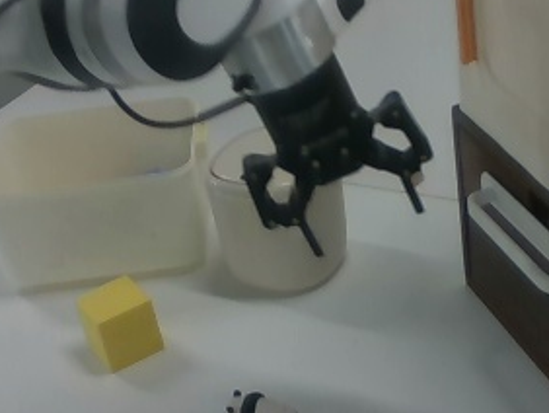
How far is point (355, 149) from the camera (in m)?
0.929
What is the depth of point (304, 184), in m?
0.944
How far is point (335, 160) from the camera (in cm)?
94.2
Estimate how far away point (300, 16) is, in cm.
85.0
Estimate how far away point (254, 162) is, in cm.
94.6
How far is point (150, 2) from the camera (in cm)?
74.8
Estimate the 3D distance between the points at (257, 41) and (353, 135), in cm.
12.5
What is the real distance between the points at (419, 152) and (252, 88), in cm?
15.3
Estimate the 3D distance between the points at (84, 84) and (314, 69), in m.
0.175
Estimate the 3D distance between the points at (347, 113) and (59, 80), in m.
0.216
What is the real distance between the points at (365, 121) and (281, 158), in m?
0.073
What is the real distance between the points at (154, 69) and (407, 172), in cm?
26.1
